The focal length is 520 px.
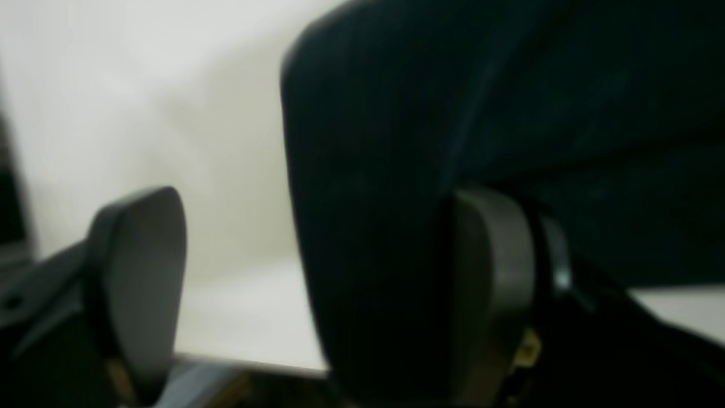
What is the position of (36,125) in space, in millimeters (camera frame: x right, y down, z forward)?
(-179, -43, 273)

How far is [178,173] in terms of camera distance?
250mm

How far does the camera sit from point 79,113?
0.863ft

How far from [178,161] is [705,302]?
0.218 meters

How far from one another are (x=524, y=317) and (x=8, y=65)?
12.10 inches

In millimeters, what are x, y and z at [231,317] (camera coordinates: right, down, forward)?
(-67, 58, 253)

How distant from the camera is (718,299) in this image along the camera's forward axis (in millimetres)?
155

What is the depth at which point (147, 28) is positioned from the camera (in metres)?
0.245

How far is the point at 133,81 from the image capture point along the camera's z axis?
0.251m

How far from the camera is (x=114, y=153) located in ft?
0.852

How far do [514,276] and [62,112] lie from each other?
268 mm

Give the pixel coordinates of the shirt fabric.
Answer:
(368,265)

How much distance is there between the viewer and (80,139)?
0.869ft

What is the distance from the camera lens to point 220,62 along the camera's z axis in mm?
236

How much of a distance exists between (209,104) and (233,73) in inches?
0.75
